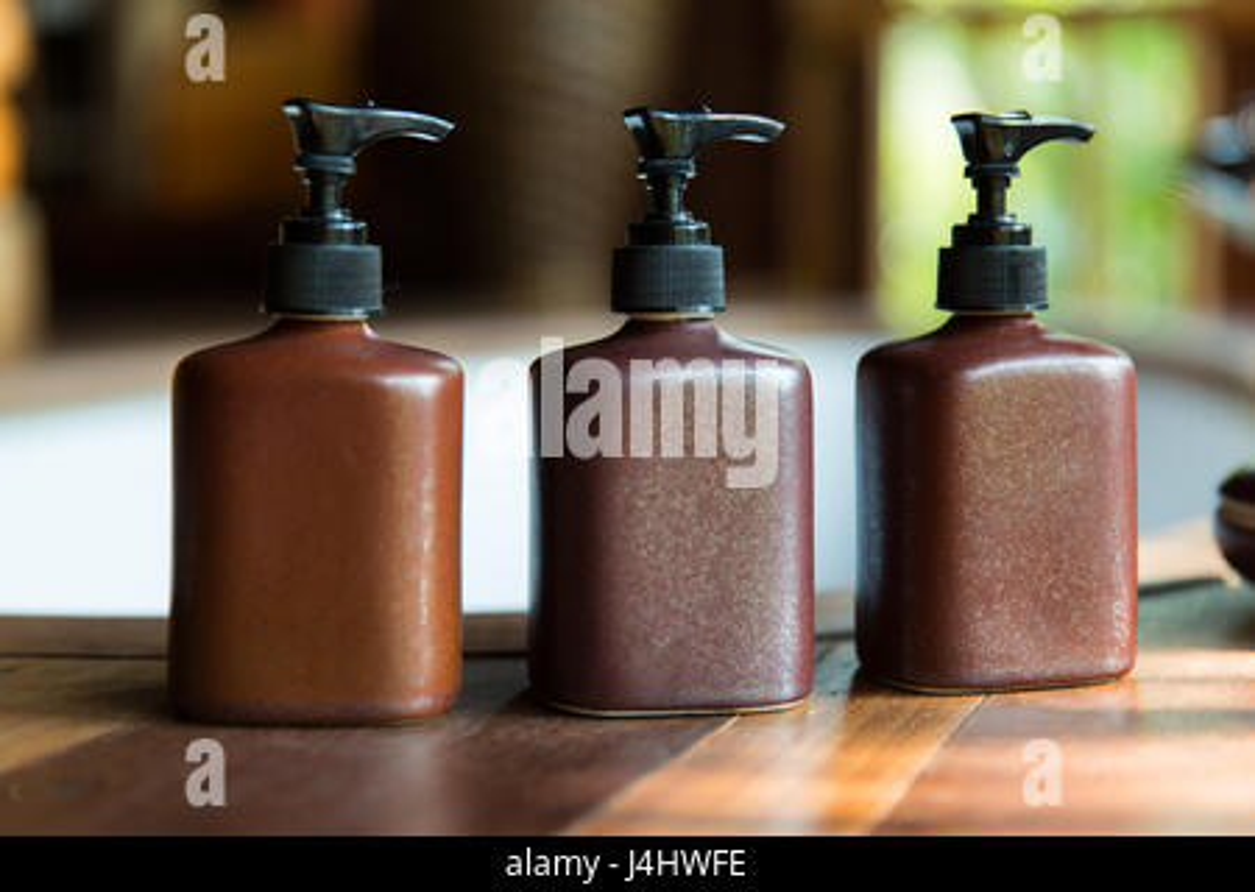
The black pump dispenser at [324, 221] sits 73 cm from the camera.
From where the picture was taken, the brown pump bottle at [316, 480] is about 72 cm away.
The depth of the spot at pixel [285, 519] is 72 cm.
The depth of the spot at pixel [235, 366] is 72 cm.
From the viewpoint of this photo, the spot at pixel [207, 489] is 72 cm away.
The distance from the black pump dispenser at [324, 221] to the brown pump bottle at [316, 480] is 7 cm.
